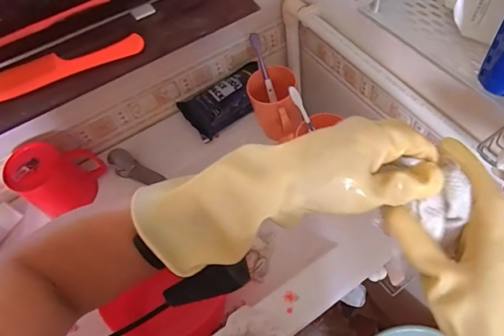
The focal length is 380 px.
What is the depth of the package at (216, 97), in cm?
72.3
